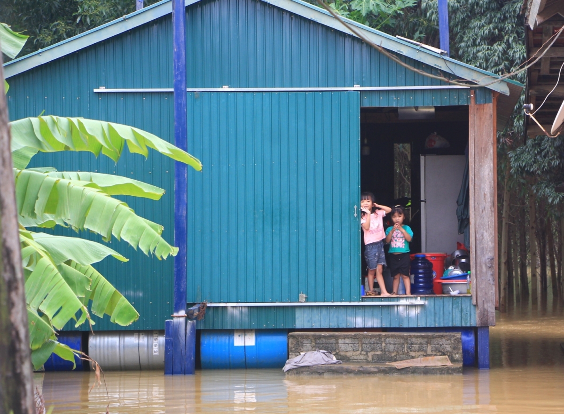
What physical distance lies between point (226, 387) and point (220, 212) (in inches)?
116

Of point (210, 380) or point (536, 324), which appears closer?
point (210, 380)

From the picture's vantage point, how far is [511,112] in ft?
60.1

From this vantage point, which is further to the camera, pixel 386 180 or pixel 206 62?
pixel 386 180

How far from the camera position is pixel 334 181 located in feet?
52.5

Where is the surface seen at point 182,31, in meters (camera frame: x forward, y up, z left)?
(15.01, 2.03, 1.16)

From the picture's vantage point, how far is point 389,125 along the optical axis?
75.1ft

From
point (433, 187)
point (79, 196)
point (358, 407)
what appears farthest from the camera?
point (433, 187)

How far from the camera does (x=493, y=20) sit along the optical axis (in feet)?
85.3

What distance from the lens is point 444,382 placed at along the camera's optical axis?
1395cm

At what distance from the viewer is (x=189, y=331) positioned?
49.7 ft

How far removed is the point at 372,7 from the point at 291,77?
32.0ft

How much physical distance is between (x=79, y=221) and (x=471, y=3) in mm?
18095

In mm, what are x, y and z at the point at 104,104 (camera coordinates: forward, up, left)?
(16234, 1286, 2228)

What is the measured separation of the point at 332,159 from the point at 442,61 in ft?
5.99

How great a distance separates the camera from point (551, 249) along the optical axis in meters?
39.9

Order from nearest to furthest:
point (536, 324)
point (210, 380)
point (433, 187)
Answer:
1. point (210, 380)
2. point (433, 187)
3. point (536, 324)

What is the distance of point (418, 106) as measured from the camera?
1598cm

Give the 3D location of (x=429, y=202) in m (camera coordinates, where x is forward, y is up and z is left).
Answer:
(21.50, 0.07, -2.44)

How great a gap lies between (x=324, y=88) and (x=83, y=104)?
3031mm

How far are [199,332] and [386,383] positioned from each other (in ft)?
10.6

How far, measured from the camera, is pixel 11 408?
4.78 metres

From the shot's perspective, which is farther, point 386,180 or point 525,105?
point 386,180
